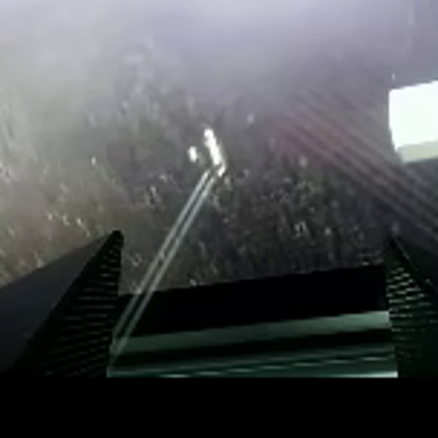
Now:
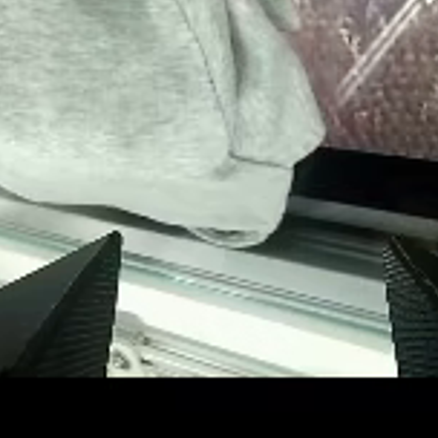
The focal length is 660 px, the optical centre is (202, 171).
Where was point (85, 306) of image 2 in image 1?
on the gripper
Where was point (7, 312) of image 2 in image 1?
on the gripper
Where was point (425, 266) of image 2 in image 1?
on the gripper
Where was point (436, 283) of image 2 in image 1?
on the gripper
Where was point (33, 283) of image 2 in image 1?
on the gripper
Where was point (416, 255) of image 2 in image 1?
on the gripper
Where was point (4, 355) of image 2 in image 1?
on the gripper
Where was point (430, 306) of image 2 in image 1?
on the gripper
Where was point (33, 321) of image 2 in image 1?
on the gripper
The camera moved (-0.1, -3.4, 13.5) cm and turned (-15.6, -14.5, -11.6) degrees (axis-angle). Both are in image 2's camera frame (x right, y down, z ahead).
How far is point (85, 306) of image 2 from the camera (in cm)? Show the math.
Match in image 1: it moves with the camera, so can't triangulate
Estimated depth ~ 15.5 cm
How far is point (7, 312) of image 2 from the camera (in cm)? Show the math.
Match in image 1: it moves with the camera, so can't triangulate
Estimated depth ~ 12.5 cm
